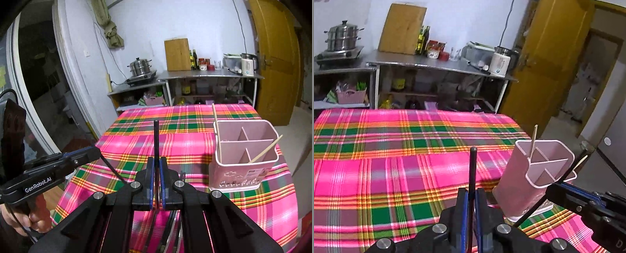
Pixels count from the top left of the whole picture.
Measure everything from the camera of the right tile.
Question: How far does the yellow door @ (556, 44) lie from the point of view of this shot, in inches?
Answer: 59.9in

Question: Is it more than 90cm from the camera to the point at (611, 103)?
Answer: Yes

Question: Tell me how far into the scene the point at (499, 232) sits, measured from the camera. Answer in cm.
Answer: 7.1cm

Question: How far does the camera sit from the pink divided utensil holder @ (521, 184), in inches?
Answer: 12.1in

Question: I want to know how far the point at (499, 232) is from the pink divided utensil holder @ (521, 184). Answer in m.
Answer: 0.256m

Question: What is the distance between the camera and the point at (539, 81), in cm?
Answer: 170.2cm

